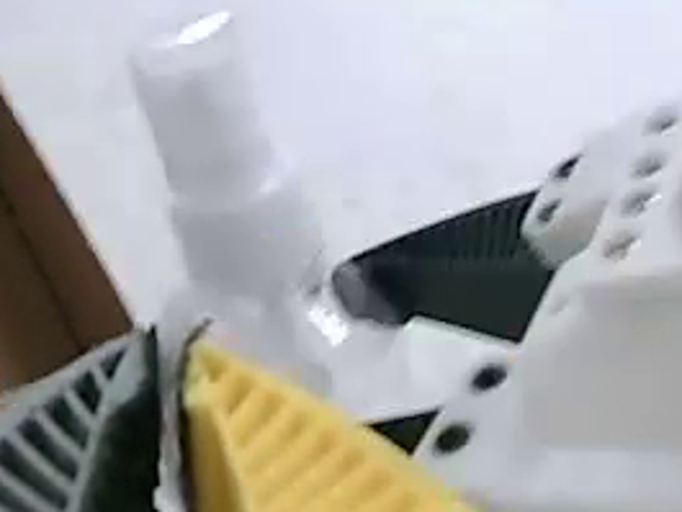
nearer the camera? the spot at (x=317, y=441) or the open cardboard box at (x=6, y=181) spot at (x=317, y=441)
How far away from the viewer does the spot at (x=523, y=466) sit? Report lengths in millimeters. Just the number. 151
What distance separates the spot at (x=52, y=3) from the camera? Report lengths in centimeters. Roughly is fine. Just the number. 41
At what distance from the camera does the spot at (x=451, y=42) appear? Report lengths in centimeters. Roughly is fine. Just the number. 41
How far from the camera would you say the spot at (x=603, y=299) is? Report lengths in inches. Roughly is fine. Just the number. 6
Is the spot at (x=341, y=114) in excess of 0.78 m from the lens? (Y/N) N
